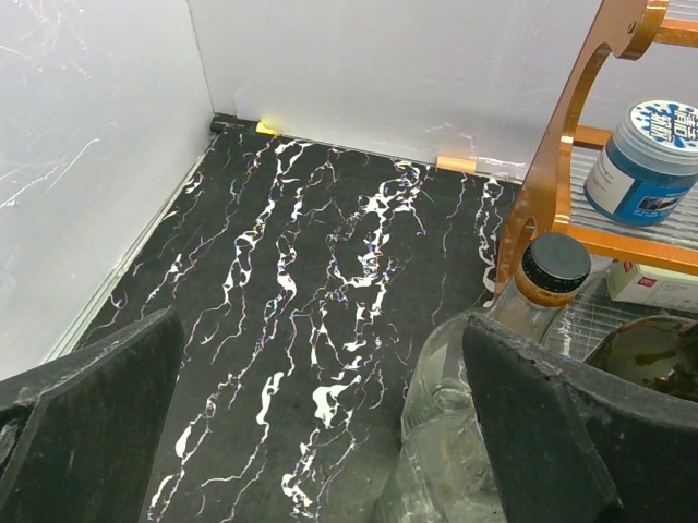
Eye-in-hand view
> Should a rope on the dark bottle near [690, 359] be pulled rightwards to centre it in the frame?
No.
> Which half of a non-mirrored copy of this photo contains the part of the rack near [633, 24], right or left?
Right.
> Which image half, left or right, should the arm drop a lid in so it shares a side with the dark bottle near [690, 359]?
Right.
